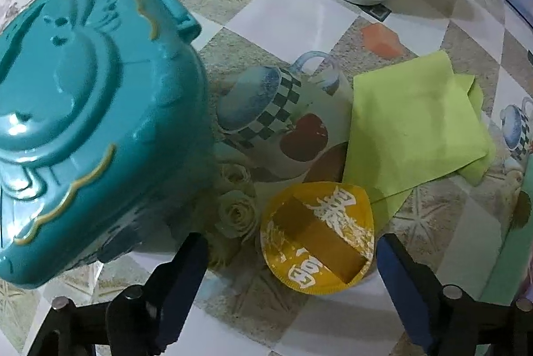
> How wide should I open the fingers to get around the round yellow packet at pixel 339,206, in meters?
0.049 meters.
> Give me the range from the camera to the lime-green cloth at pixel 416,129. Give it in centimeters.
14.4 centimeters.
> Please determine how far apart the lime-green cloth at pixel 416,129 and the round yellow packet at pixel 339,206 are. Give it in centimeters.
7.0 centimeters.
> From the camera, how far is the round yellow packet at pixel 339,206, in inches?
4.5 inches.
